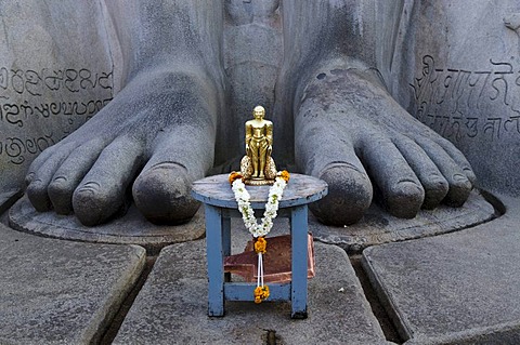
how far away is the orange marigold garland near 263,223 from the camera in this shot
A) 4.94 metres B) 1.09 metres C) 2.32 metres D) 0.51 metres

A) 4.94 metres

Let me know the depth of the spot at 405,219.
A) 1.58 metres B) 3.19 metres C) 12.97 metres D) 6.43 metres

D) 6.43 metres

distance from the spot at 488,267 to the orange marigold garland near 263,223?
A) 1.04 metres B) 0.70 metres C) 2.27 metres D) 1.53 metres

D) 1.53 metres

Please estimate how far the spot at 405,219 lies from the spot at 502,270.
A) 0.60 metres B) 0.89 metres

B) 0.89 metres

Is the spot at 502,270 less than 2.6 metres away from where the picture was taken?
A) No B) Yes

A) No

